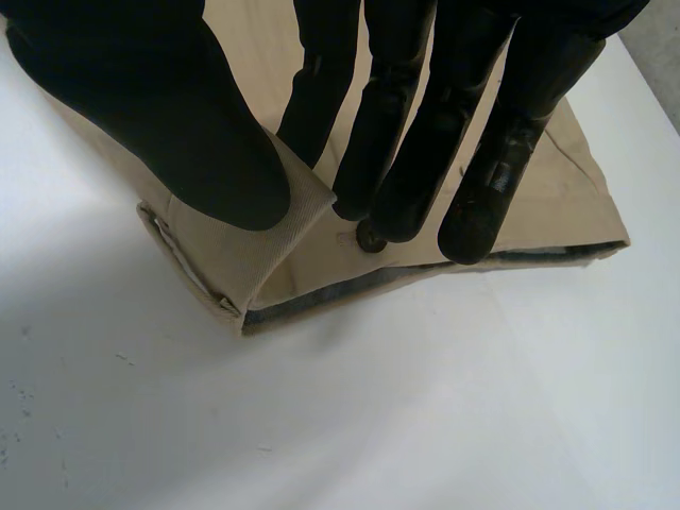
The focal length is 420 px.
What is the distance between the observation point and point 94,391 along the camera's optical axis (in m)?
0.14

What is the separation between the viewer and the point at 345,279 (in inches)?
7.96

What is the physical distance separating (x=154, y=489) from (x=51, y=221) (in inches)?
3.99

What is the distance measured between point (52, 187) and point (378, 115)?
0.12 metres

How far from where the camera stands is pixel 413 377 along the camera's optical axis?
0.675ft

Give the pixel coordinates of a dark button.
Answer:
(372, 237)

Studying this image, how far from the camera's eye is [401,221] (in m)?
0.12

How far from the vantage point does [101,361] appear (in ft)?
0.48

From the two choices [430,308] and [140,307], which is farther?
[430,308]

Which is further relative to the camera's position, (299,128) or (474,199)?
(299,128)

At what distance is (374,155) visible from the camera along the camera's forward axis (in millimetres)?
142

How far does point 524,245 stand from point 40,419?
10.63 inches

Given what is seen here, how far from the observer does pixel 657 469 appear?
11.08 inches

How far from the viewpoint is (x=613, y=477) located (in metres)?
0.26

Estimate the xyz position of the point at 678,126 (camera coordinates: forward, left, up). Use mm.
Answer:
(590, -487, 177)

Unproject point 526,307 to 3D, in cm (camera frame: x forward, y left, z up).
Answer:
(27.0, -12.3, -3.6)

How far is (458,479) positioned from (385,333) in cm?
7.8
